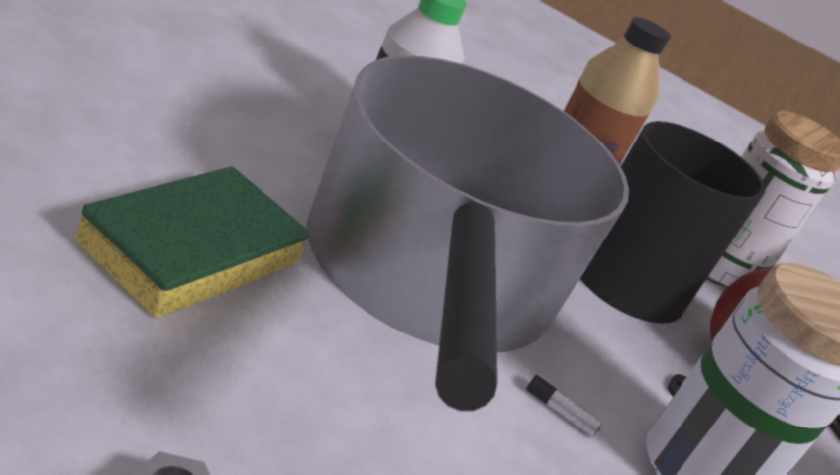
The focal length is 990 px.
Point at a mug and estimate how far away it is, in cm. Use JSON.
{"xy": [672, 222], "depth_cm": 61.5}
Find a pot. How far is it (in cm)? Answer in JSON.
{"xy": [413, 214], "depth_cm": 51.3}
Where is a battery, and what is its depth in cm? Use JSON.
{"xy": [565, 406], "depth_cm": 53.6}
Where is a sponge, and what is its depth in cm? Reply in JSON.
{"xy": [190, 238], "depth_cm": 50.6}
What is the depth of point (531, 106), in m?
0.64
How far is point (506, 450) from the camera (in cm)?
50.3
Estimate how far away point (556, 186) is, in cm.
64.4
